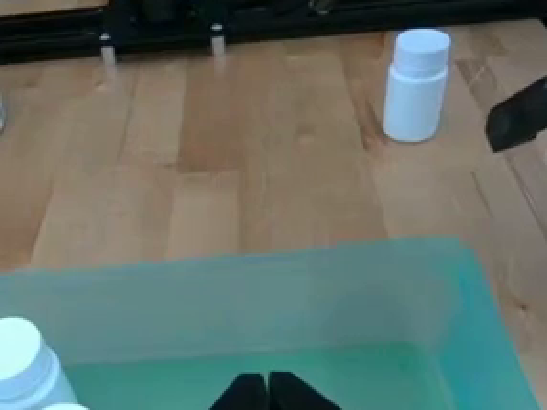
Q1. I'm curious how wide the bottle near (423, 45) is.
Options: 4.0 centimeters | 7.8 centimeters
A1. 4.0 centimeters

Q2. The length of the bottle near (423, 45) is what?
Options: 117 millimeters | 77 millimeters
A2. 77 millimeters

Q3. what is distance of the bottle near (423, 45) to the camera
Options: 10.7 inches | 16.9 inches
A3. 16.9 inches

